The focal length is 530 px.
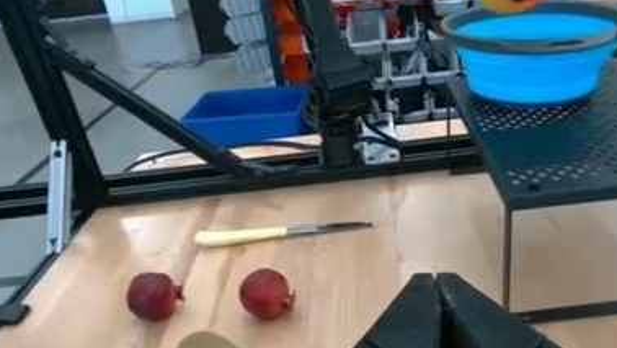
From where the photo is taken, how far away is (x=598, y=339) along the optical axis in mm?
414

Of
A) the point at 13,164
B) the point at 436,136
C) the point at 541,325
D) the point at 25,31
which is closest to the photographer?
the point at 541,325

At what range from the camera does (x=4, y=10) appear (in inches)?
26.76

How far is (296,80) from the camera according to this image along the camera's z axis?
112.13 inches

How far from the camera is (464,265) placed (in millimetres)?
537

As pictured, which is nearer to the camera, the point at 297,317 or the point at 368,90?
the point at 297,317

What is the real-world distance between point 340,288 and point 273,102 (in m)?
2.11

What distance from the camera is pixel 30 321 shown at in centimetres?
58.4

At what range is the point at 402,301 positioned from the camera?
8.8 cm

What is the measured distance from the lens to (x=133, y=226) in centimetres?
73.5

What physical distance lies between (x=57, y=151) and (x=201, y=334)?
16.51 inches

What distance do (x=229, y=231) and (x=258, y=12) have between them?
2.21 meters

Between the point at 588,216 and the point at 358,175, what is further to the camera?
the point at 358,175

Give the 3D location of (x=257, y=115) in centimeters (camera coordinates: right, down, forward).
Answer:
(-21.2, -25.2, 235.0)

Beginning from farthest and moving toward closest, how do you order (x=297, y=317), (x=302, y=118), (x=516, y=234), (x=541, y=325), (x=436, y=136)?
1. (x=302, y=118)
2. (x=436, y=136)
3. (x=516, y=234)
4. (x=297, y=317)
5. (x=541, y=325)

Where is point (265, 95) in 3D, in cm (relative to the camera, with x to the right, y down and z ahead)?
(-19.5, -37.2, 259.5)

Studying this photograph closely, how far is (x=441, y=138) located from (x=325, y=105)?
202 mm

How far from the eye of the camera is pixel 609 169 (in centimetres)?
39.9

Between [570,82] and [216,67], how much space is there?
12.955ft

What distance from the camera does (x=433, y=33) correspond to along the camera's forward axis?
2249 millimetres

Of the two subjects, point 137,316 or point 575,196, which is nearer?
point 575,196

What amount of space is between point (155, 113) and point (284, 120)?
1601mm

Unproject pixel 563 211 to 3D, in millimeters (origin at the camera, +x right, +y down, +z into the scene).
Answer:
(305, 44, 592)
